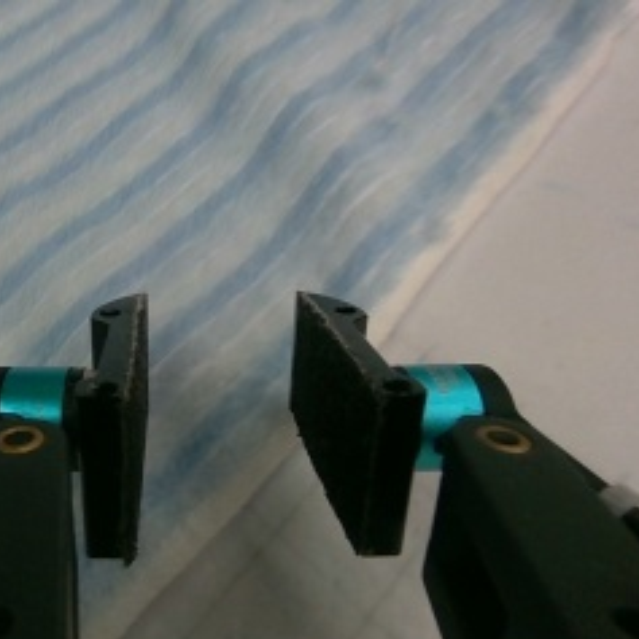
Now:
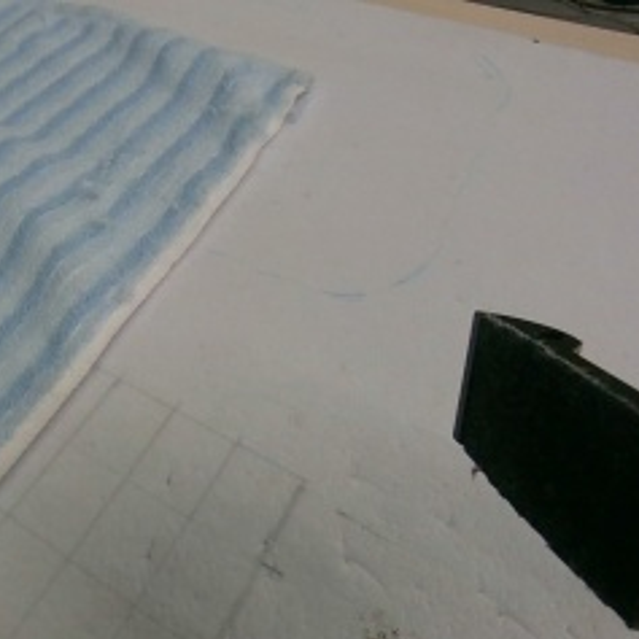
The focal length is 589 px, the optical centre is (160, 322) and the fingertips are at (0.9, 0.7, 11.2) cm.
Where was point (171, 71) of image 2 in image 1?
out of view
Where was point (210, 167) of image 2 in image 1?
[546, 58]
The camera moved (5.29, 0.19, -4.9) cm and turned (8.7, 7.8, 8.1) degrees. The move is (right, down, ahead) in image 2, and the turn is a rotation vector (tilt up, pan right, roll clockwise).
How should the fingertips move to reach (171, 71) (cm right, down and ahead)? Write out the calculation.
Same point in image 1: out of view, so can't triangulate
Depth ≈ 27.5 cm
Right of the camera = (x − centre x) × depth / focal length = (171 − 160) × 27.5 / 589 = 0.5 cm
Down from the camera = (y − centre y) × depth / focal length = (71 − 322) × 27.5 / 589 = -11.7 cm
Offset = (right, down, depth) − fingertips = (0.5, -11.7, 27.5) − (0.9, 0.7, 11.2) = (-0.4, -12.4, 16.3) cm
Between the fingers? no
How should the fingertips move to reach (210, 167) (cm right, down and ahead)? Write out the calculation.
Same point in image 1: (546, 58)
Lens distortion: small
Without the rotation = (546, 58) rotated by (-8.7, -7.8, -8.1) degrees = (394, 134)
Shift in x = 394 − 210 = 184 px
Pixels from centre = 394 − 160 = 234 px
Depth = (focal length × move right − pixels from centre × move ahead) / shift = (589 × 5.29 − 234 × (-4.9)) / 184 = (3115.81 − (-1146.6)) / 184 = 4262.41 / 184 = 23.2 cm
Right of the camera = (x − centre x) × depth / focal length = (210 − 160) × 23.2 / 589 = 2.0 cm
Down from the camera = (y − centre y) × depth / focal length = (167 − 322) × 23.2 / 589 = -6.1 cm
Offset = (right, down, depth) − fingertips = (2.0, -6.1, 23.2) − (0.9, 0.7, 11.2) = (1.1, -6.8, 12.0) cm
Between the fingers? no
